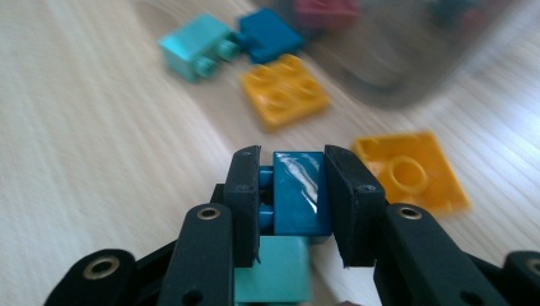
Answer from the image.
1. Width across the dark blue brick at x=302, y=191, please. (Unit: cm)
Roughly 1.5 centimeters.
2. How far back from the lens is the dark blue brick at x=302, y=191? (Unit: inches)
Roughly 3.2 inches.
